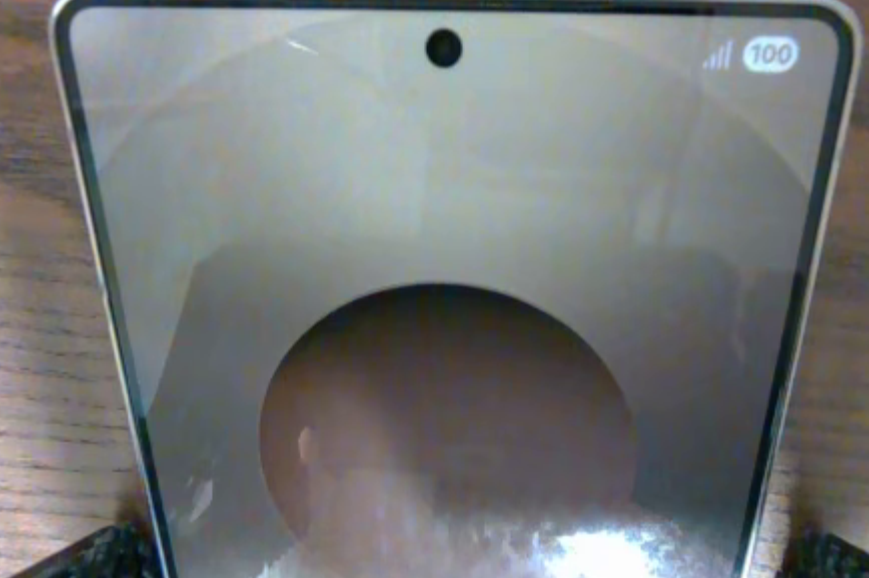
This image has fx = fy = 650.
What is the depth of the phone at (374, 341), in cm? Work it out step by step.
Actual size: about 8.4 cm
Opposite edges: (115, 341), (799, 341)
Size in the image = 799 - 115 = 684 px
Distance from the camera = focal length * actual size / size in the image = 650 * 8.4 / 684 = 8.0 cm
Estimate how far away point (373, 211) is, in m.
0.07
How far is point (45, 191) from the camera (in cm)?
7.6
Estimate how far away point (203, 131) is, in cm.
7.0
